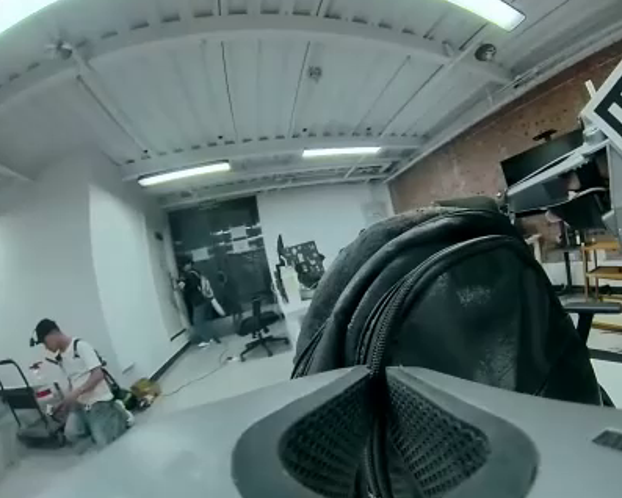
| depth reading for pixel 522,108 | 1.86 metres |
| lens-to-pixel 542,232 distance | 1.94 metres |
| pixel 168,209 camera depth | 4.41 metres |
